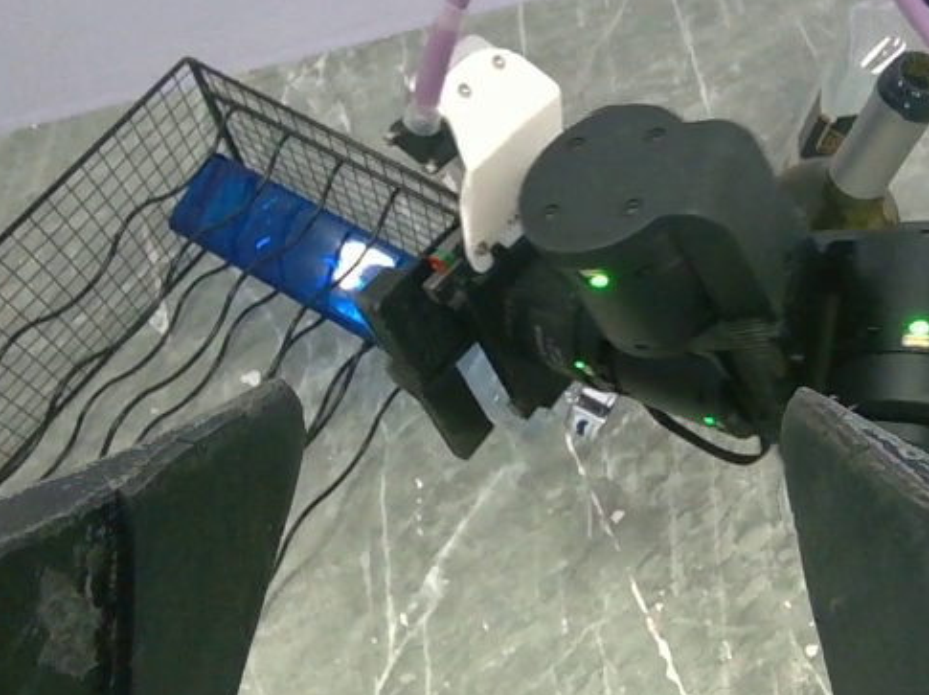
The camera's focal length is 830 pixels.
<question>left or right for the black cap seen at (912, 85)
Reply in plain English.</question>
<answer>With the gripper as reference, the black cap seen at (912, 85) sits to the right.</answer>
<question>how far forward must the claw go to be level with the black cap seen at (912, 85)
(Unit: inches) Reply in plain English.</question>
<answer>Moving straight along its axis, the tool tip reaches the level of the black cap seen at (912, 85) after 7.8 in.</answer>
